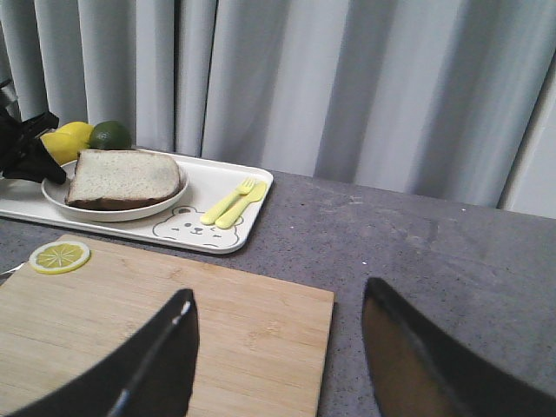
- I'm trying to figure out how much farther back the spot at (x=486, y=102) is than the spot at (x=69, y=399). Any idea?
[1] 241.1 cm
[2] 63.2 cm
[3] 470.8 cm
[4] 123.5 cm
- 2
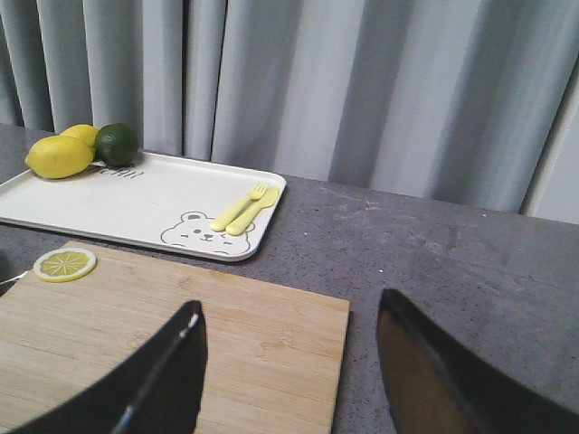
- I'm trying to figure out how much farther back the spot at (x=132, y=84) is than the spot at (x=530, y=287). Any idea?
[1] 27.7 cm
[2] 17.0 cm
[3] 45.1 cm
- 1
